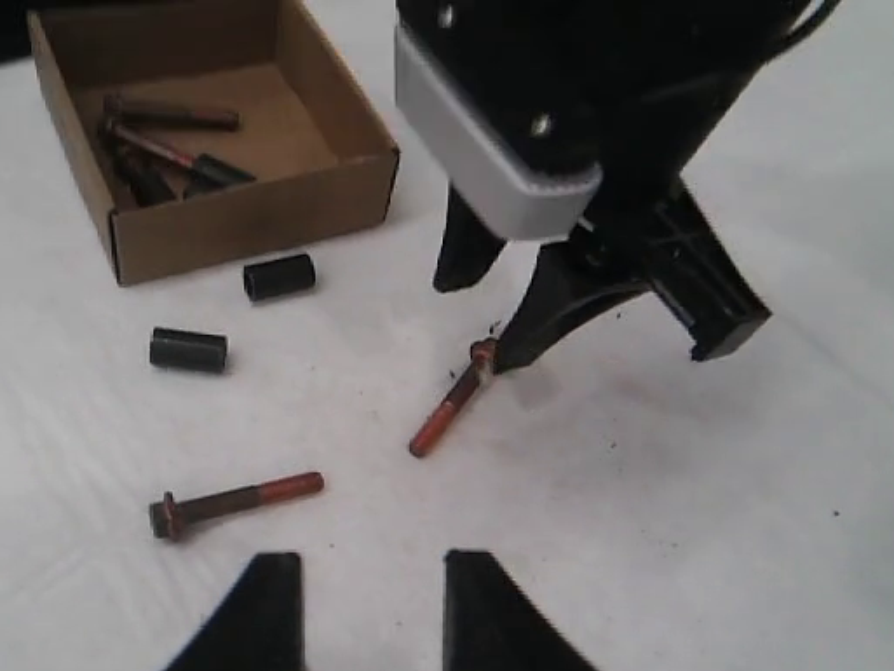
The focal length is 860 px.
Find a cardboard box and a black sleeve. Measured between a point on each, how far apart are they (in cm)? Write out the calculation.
Cardboard box: at (250, 216), depth ≈ 42.6 cm
Black sleeve: at (190, 349), depth ≈ 39.5 cm
Offset across the image ≈ 7.1 cm
Depth offset = 42.6 - 39.5 = 3.1 cm
Straight-line distance = sqrt(offset across the image^2 + depth offset^2) = sqrt(7.1^2 + 3.1^2) = 7.7 cm
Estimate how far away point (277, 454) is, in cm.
38.6
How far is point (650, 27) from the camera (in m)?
0.20
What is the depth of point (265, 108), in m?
0.52
